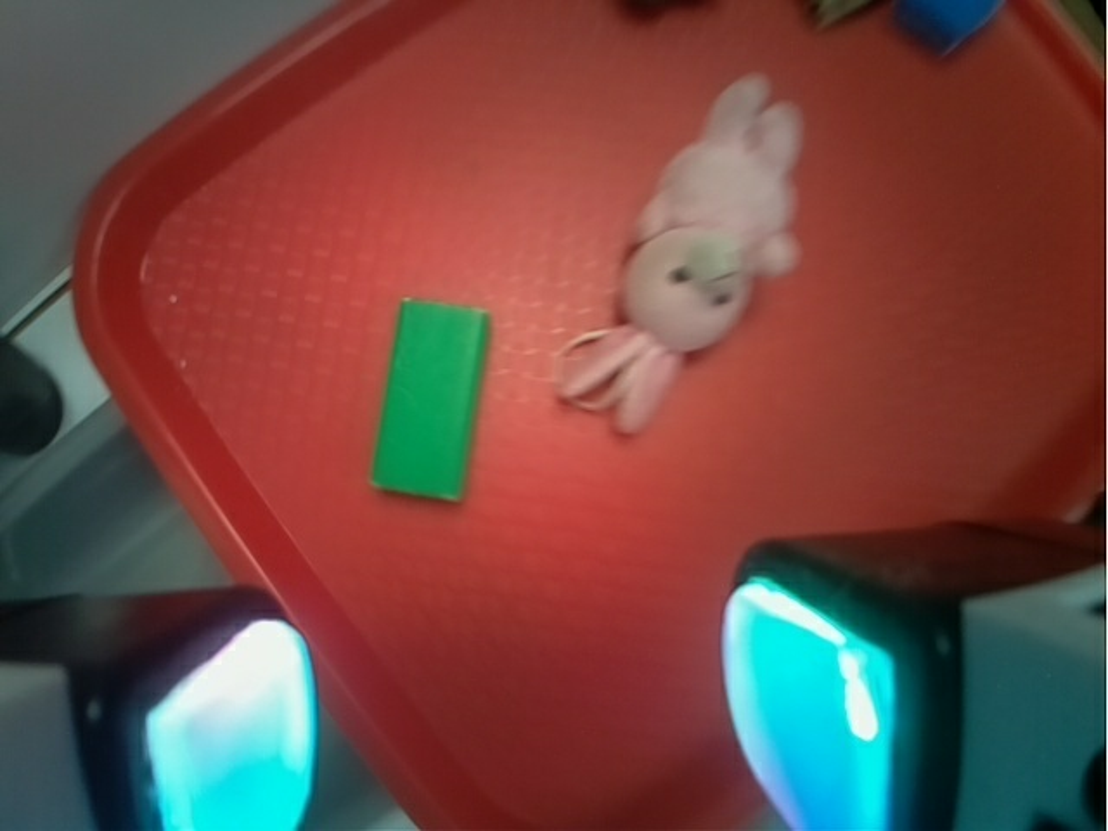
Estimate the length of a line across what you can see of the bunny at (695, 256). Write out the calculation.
True span ~ 3.9 cm
Edge pixels: (638, 223), (750, 288)
Apparent span = sqrt((750 - 638)**2 + (288 - 223)**2) = 129 px
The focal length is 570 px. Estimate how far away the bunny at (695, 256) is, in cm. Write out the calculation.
Distance = focal length * true span / apparent span = 570 * 3.9 / 129 = 17.2 cm
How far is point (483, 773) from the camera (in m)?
0.186
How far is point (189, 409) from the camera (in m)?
0.193
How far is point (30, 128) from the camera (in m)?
0.159
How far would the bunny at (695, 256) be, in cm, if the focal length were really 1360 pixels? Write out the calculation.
Distance = focal length * true span / apparent span = 1360 * 3.9 / 129 = 41.1 cm
